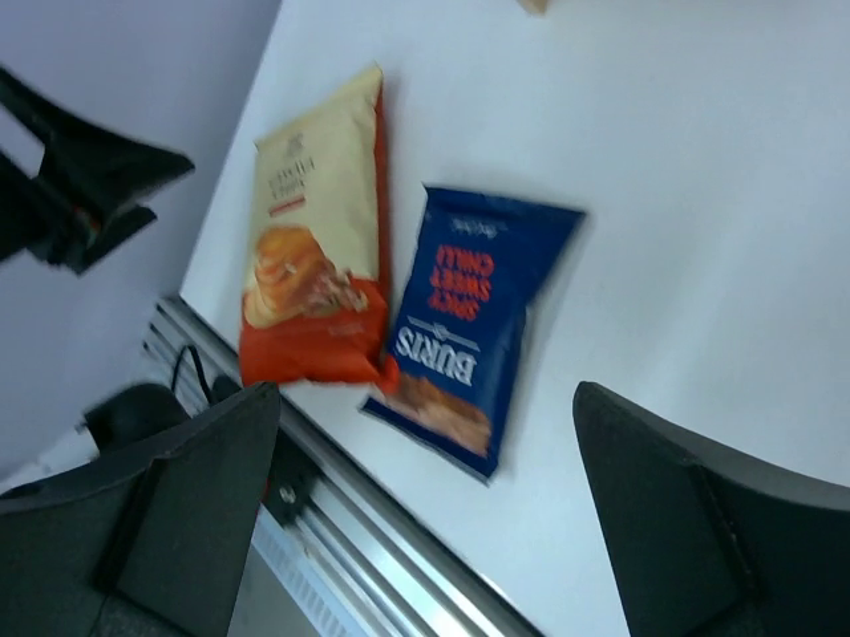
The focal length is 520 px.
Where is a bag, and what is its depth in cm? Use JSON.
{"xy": [488, 251], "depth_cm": 36.7}
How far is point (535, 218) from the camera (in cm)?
35.5
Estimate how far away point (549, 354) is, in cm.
35.5
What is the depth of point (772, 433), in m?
0.271
